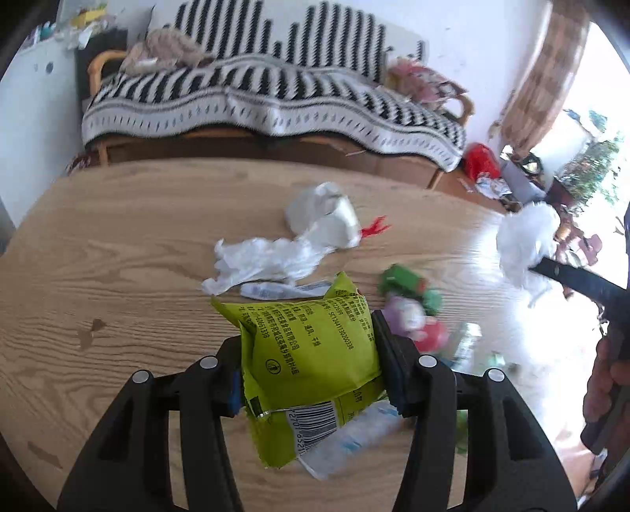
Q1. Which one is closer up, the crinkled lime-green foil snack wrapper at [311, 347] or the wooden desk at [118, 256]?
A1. crinkled lime-green foil snack wrapper

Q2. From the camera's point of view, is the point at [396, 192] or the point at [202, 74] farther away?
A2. point at [202, 74]

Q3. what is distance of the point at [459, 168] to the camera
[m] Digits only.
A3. 1.897

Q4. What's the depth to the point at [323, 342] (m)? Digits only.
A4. 0.088

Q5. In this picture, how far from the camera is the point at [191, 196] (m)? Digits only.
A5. 0.280

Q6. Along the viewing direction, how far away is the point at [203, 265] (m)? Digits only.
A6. 0.226

